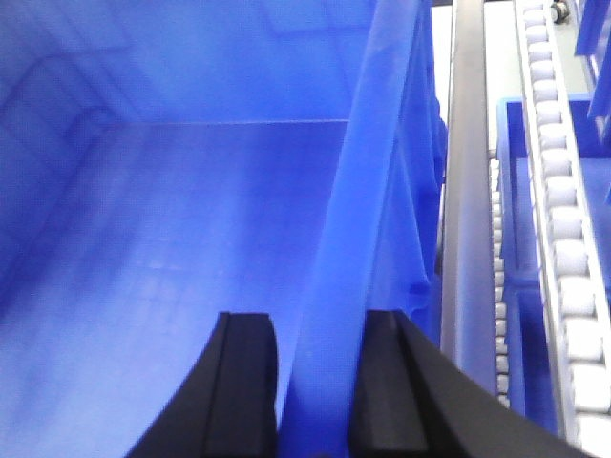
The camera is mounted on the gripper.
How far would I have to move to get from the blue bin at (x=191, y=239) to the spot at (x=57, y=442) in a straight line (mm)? It's about 145mm.
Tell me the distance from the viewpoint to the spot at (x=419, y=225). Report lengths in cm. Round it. The spot at (x=419, y=225) sits about 30cm away.
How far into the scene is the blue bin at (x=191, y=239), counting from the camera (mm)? The depth is 339mm.
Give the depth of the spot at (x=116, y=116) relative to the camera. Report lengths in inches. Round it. Roughly 17in.
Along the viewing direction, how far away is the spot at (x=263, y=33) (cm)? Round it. 33cm.
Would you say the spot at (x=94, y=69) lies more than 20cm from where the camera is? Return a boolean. True
